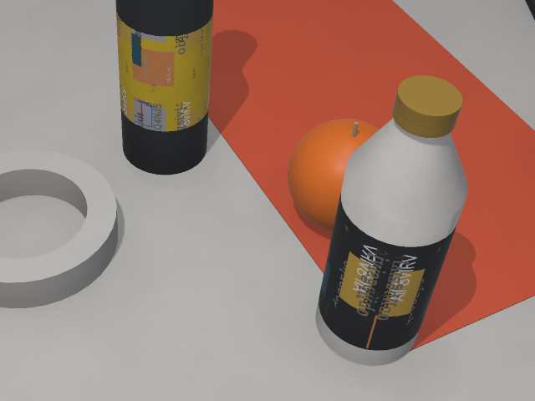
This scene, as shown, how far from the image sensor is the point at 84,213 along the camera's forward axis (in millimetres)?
555

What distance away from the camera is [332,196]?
20.58 inches

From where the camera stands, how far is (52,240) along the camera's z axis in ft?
1.781

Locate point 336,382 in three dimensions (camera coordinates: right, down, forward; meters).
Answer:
(0.039, 0.103, 0.487)

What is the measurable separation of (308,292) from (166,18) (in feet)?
0.613

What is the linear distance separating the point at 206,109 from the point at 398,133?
207 mm

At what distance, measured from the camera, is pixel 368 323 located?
469 mm

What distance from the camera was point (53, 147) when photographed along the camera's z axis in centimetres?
60.3

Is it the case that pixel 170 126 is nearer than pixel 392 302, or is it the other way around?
pixel 392 302

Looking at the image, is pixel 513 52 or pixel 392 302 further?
pixel 513 52

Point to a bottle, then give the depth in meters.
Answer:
(394, 226), 0.414 meters

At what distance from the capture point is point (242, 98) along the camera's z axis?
0.658m

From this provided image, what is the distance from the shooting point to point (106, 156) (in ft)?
1.971

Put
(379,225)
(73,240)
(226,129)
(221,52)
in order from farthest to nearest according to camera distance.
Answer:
(221,52)
(226,129)
(73,240)
(379,225)

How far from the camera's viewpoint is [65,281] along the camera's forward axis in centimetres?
50.2

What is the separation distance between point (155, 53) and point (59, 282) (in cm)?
14.9

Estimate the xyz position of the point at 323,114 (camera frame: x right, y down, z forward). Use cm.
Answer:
(4.3, -6.5, 65.2)
